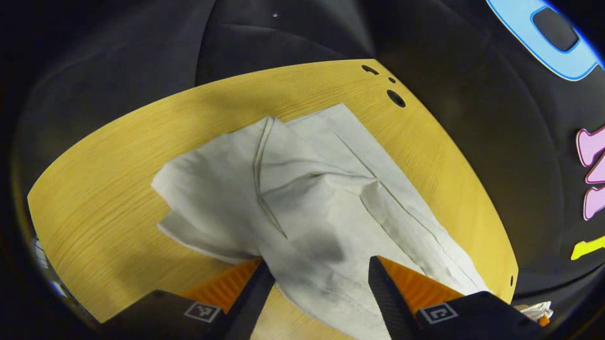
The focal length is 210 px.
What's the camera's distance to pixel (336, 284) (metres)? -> It's roughly 0.151 m from the lens.
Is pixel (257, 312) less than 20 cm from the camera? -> Yes
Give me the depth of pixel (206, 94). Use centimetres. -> Close to 20.9 cm.
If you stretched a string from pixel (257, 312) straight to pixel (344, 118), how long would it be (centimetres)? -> ~26.2 cm
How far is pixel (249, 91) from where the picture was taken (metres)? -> I'd estimate 0.233 m.
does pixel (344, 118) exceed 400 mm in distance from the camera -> No
